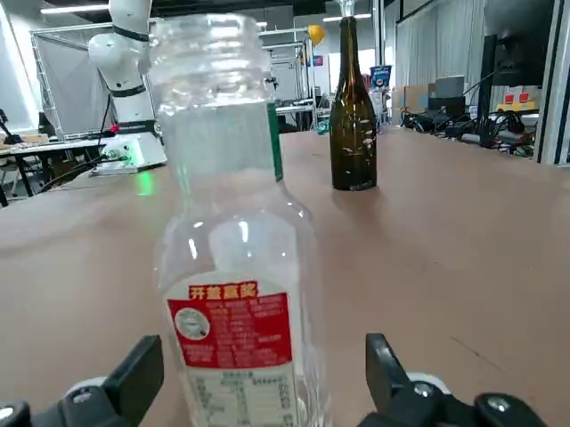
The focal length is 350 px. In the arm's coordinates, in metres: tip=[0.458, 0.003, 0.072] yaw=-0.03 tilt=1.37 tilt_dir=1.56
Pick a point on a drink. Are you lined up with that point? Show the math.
Drink: at (236, 268)
Going straight down, the gripper lands: below the image
Offset right in the image ≈ -0.003 m
Offset up in the image ≈ -0.030 m (as if seen from straight overhead; perspective puts the point's pixel above the landing spot)
Image right, in the arm's axes = (cos(yaw), sin(yaw)) = (cos(-0.03), sin(-0.03)) = (1.000, -0.030)
Image up, in the arm's axes = (-sin(yaw), cos(yaw)) = (0.030, 1.000)
Move = offset right * image right + offset up * image up = -0.003 * (1.000, -0.030) + (-0.030) * (0.030, 1.000) = (-0.004, -0.030) m
New position = tip + move = (0.458, 0.003) + (-0.004, -0.030) = (0.454, -0.027) m
Distance to move = sqrt((-0.004)^2 + (-0.030)^2) = 0.030 m
Lined up (within 0.02 m)? 0.030 >= 0.02, so no
